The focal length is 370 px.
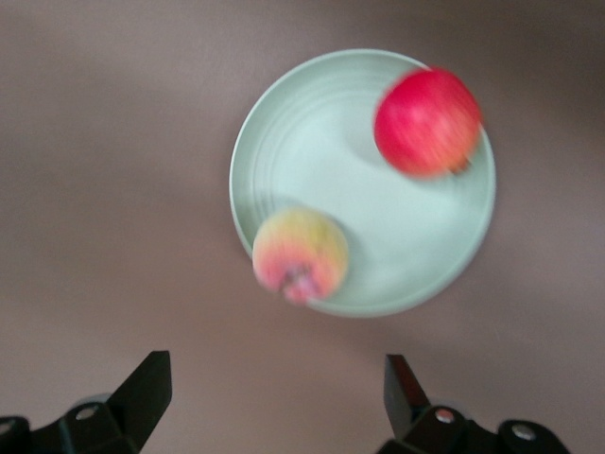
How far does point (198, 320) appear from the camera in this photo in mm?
388

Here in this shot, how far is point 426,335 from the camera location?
35.2cm

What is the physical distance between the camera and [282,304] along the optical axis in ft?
1.215

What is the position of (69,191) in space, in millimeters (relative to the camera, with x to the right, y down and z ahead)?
(-253, -40, 390)

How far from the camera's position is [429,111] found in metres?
0.257

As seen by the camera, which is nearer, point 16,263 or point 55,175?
point 55,175

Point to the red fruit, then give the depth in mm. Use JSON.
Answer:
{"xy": [425, 122], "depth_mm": 258}

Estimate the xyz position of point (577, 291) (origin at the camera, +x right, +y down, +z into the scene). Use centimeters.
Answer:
(24.3, 5.7, 32.4)

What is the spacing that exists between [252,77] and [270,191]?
107 mm

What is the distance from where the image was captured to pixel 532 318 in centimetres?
33.3

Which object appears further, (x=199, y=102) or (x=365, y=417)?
(x=365, y=417)

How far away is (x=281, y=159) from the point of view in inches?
13.45

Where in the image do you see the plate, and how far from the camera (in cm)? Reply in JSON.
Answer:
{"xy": [378, 246], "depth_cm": 34.3}

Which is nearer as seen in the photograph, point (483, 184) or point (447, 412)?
point (447, 412)

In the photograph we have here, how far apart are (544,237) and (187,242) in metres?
0.337

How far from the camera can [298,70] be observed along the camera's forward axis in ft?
0.987

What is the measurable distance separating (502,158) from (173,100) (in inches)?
12.19

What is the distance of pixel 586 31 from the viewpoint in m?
0.292

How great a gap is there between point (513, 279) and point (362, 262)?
5.41 inches
